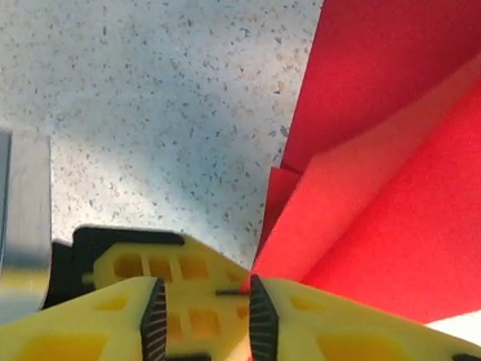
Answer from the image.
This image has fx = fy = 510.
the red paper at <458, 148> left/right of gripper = right
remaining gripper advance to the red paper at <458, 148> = 2.6 in
